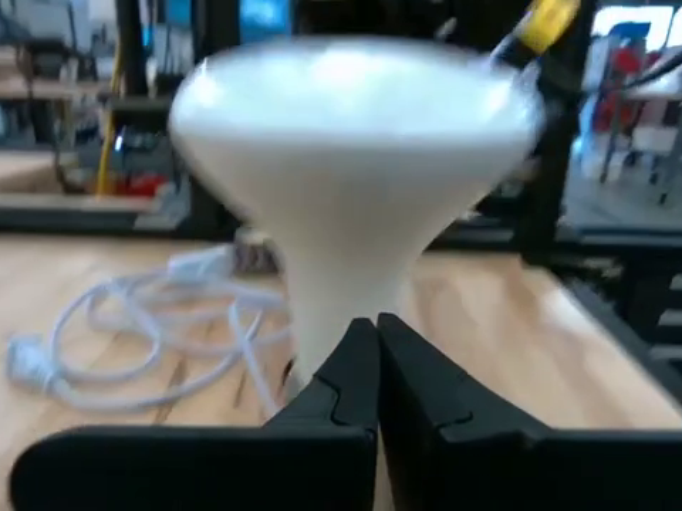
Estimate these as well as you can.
Q1. Quick one: depth of pixel x=523, y=368?
A1. 31.4 cm

Q2. Give me the depth of pixel x=57, y=403.
A2. 26.2 cm

Q3. Depth comparison between pixel x=539, y=172 and pixel x=44, y=193: which is farther?
A3. Pixel x=44, y=193

Q4. In terms of depth, which comes first from the camera: pixel x=213, y=53 or pixel x=58, y=64?
A4. Pixel x=213, y=53

Q5. In this picture, how far from the camera is pixel x=20, y=87?
A5. 206.6 cm

Q6. How distant is pixel x=58, y=64 from pixel x=523, y=368?
A6. 256.3 cm

